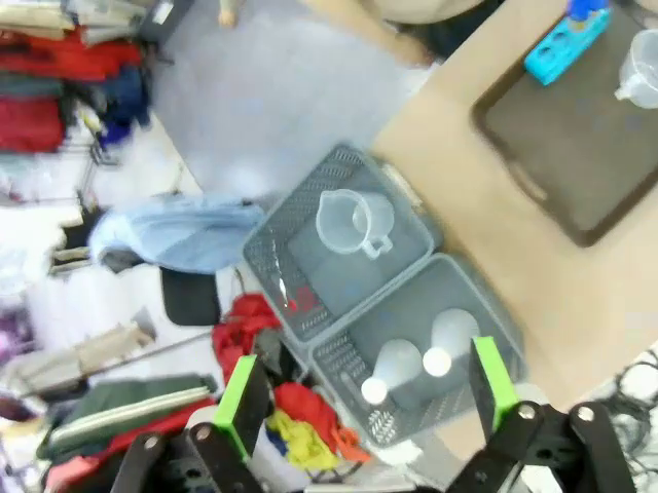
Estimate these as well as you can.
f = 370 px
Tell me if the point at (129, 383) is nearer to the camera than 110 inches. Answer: Yes.
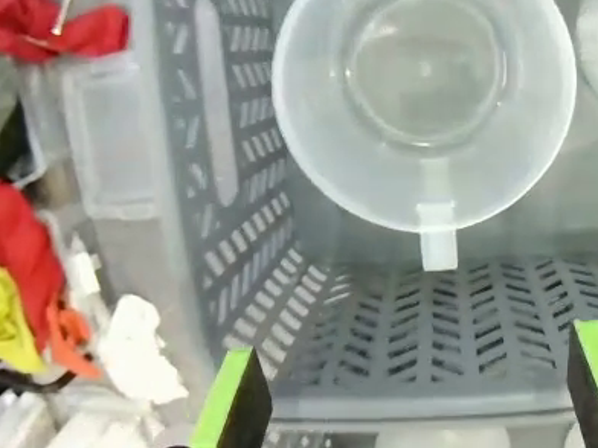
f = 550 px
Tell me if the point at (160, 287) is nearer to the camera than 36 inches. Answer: No.
